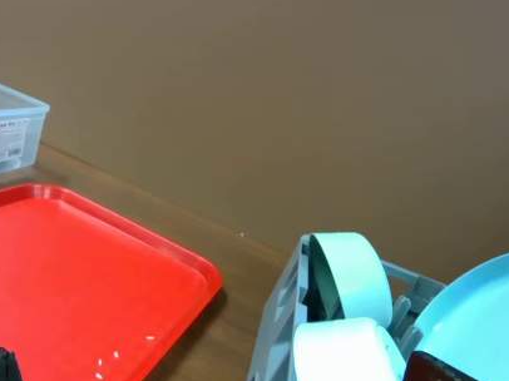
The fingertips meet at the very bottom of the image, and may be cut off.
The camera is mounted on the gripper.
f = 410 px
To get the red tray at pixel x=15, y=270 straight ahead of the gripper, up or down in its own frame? down
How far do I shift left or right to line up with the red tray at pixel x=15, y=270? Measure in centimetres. 19.3 left
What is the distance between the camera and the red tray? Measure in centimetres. 40.2
